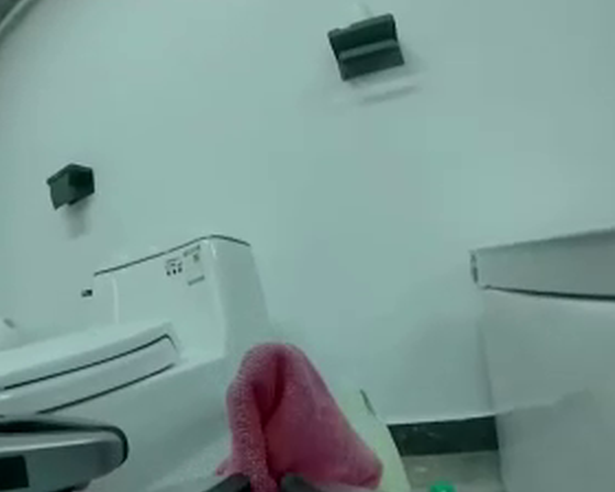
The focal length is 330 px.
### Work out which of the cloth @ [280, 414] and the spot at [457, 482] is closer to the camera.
The cloth @ [280, 414].

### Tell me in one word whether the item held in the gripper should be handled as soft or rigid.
Soft

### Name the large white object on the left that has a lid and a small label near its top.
A toilet

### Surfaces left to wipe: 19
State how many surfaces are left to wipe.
There are 19 surfaces left to wipe.

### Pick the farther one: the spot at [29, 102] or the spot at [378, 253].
The spot at [29, 102].

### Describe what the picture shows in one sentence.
A gripper holds a pink cloth in a bathroom with a white toilet, a pale wall with two dark fixtures, and a white unit on the right.

